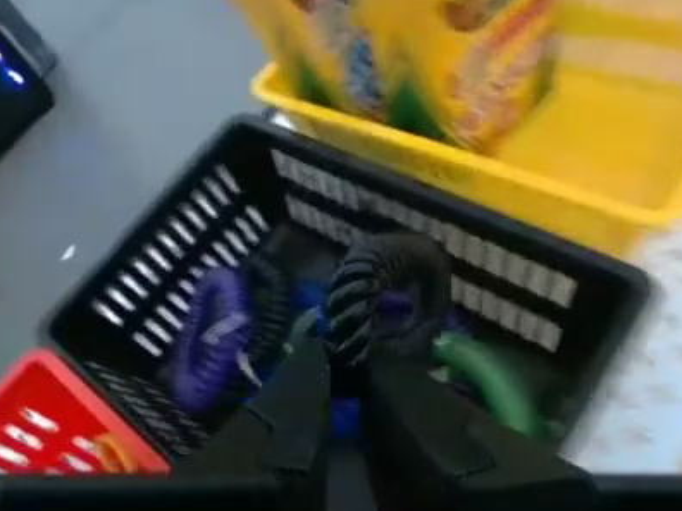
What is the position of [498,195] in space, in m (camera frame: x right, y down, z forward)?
(0.048, -0.018, 0.176)

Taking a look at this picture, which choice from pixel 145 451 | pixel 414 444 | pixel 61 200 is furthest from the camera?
pixel 61 200

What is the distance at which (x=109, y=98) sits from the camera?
7.024 feet

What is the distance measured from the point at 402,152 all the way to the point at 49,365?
0.438 feet

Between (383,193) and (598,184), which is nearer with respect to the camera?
(383,193)

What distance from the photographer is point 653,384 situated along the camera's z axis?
7.14 inches

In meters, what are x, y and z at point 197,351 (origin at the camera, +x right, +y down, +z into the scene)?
(-0.054, 0.036, 0.203)

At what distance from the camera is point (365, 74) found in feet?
0.663

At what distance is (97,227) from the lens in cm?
175.1

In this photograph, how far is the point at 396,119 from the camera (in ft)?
0.687

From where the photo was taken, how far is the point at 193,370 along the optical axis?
0.630 feet

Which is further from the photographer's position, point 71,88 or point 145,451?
point 71,88

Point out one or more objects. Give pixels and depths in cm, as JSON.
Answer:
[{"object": "black bin", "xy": [176, 252], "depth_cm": 21.3}]

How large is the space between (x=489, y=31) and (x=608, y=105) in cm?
7.9

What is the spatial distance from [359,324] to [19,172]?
2.304m

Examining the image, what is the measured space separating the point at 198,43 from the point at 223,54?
0.517ft

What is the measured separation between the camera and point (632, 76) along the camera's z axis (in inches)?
9.32

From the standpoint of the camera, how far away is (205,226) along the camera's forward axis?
0.220 meters
